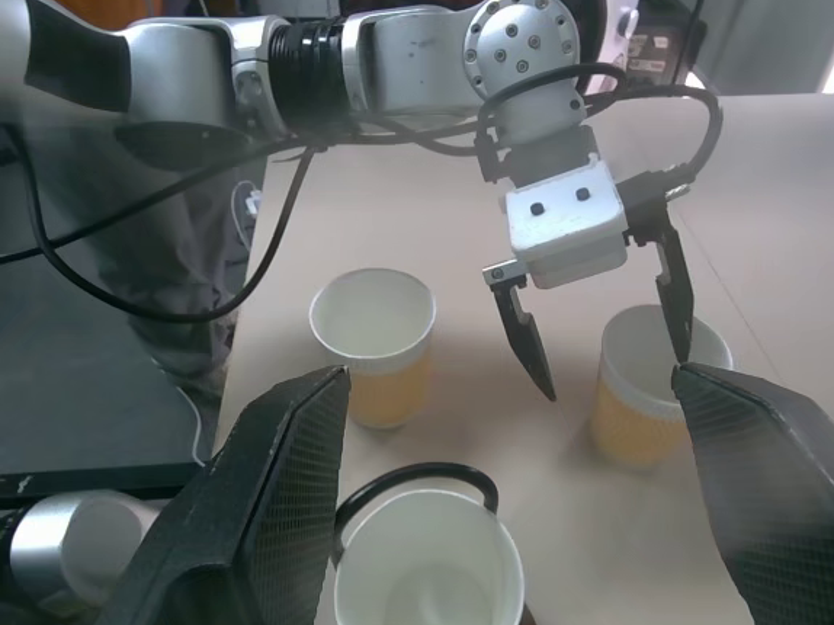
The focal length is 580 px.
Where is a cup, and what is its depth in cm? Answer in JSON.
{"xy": [372, 316], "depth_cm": 36.6}
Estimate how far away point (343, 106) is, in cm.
29.8
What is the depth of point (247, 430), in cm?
7.4
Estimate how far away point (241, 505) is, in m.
0.063
